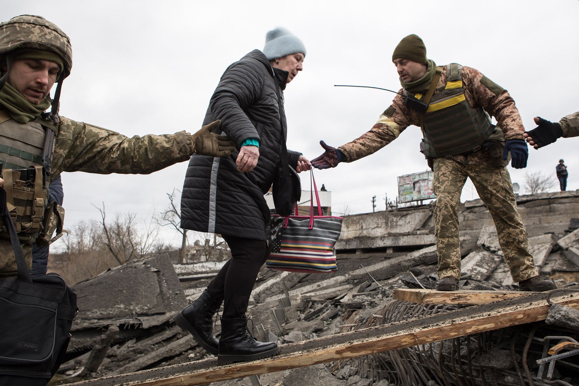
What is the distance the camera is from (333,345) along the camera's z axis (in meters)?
2.07

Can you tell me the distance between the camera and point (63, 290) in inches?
61.5

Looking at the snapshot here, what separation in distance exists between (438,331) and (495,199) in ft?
6.06

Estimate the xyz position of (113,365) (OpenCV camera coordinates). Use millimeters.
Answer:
(-2327, 2285, 5444)

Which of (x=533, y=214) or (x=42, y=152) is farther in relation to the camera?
(x=533, y=214)

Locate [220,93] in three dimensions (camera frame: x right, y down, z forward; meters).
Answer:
(-0.40, -0.57, 2.35)

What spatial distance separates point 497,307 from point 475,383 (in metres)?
0.43

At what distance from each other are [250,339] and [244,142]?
1.09m

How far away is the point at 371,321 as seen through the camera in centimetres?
345

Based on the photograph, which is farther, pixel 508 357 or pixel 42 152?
pixel 508 357

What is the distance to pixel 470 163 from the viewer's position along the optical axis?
3.47 m

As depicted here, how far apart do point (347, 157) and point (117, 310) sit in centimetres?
496

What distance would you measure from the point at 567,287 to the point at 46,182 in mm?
3182

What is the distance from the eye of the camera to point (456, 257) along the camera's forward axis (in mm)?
3370

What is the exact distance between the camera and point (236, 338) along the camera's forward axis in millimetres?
2266

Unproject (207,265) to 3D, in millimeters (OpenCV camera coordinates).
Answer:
(-1991, 1757, 9986)

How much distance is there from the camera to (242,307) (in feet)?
7.63

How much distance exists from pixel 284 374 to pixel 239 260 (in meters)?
1.71

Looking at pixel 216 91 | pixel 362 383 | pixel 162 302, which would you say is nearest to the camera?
pixel 216 91

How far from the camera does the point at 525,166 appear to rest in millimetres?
2945

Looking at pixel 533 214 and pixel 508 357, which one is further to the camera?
pixel 533 214

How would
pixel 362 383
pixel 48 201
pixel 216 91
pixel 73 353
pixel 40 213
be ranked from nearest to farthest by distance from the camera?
pixel 40 213 < pixel 48 201 < pixel 216 91 < pixel 362 383 < pixel 73 353

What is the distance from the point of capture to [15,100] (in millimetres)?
1669
